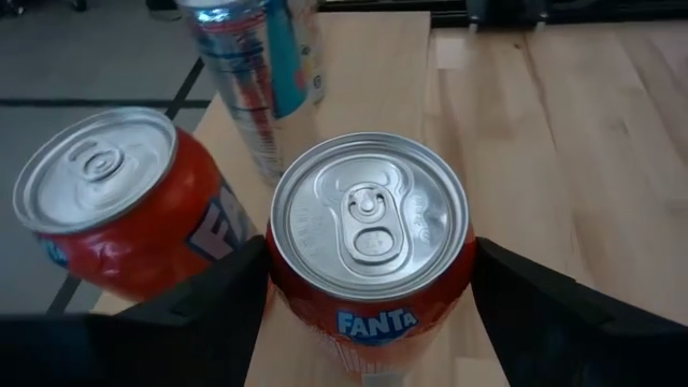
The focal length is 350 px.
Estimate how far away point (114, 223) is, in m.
0.12
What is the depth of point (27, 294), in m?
1.35
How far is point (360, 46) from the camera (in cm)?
34.9
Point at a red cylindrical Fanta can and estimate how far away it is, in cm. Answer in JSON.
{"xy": [371, 240], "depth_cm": 9.0}
